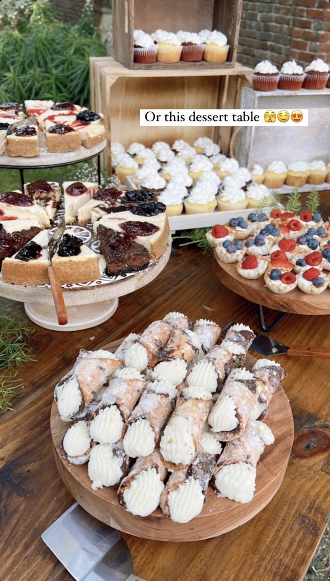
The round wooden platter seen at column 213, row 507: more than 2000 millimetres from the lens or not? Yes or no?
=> no
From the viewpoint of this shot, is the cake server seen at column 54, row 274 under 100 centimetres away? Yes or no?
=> no
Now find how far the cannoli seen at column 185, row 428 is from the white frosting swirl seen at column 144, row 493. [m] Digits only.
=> 0.10
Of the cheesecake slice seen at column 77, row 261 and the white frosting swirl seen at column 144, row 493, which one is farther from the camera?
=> cheesecake slice
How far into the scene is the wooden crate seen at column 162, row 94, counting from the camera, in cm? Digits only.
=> 229
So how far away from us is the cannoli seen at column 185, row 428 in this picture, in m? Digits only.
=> 0.98
